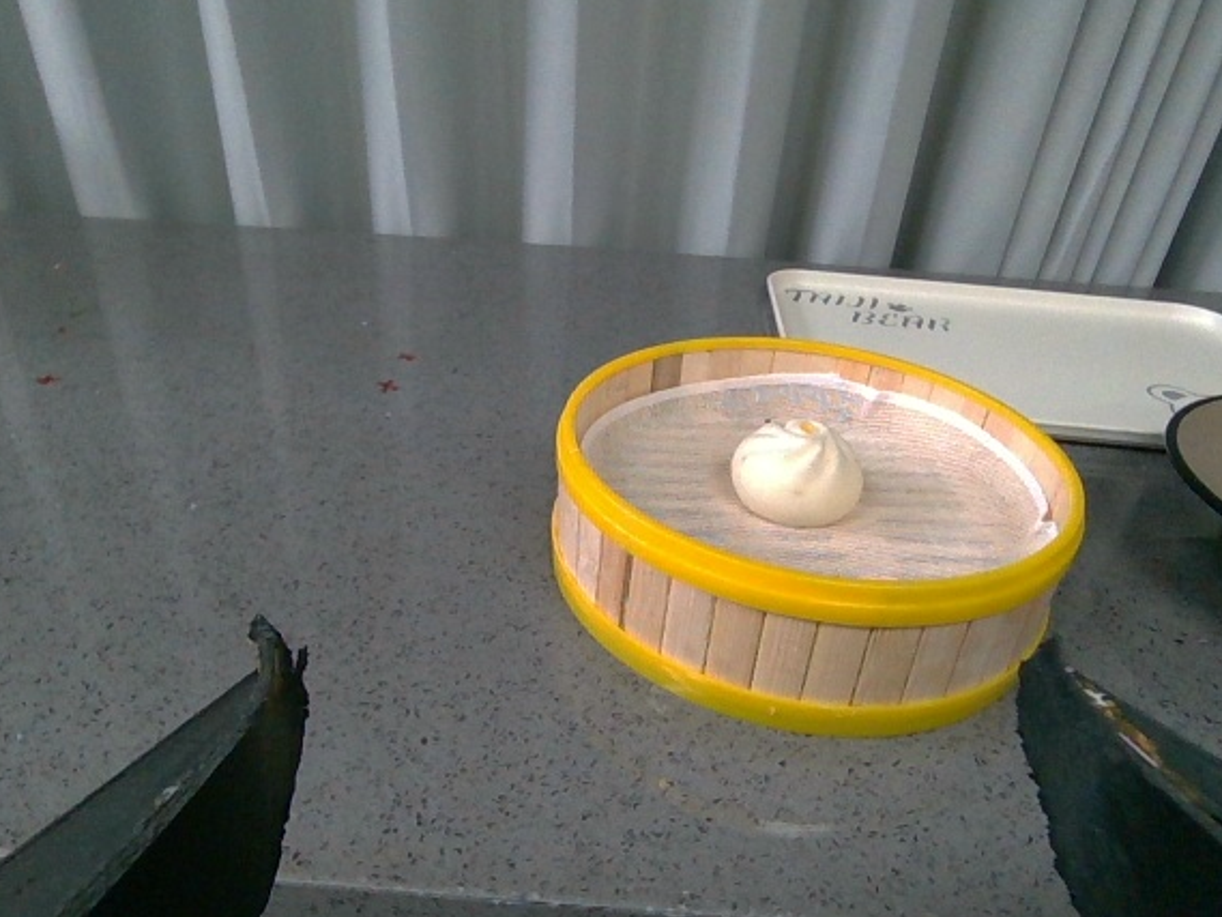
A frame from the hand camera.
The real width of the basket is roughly 7.3 inches.
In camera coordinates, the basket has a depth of 11.6 inches.
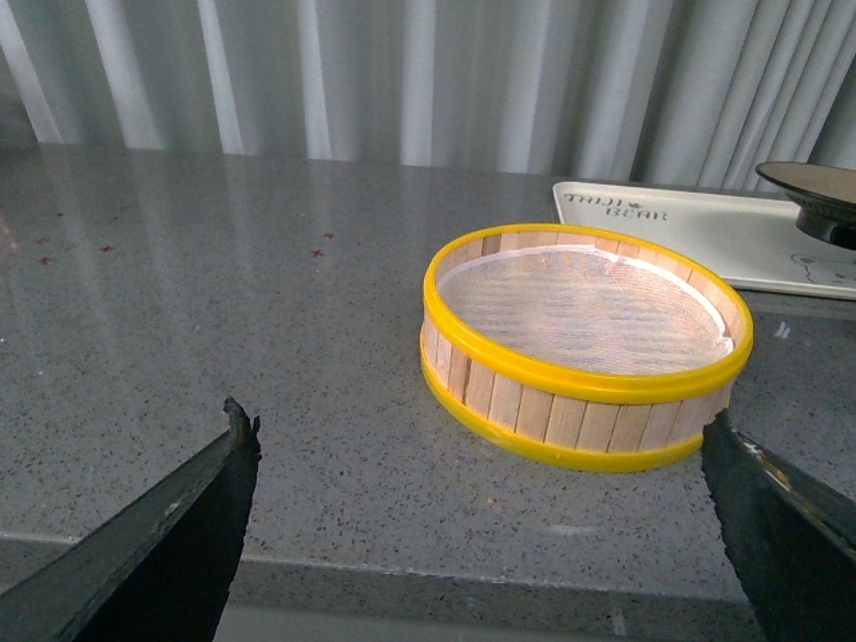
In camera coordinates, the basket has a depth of 11.4 inches.
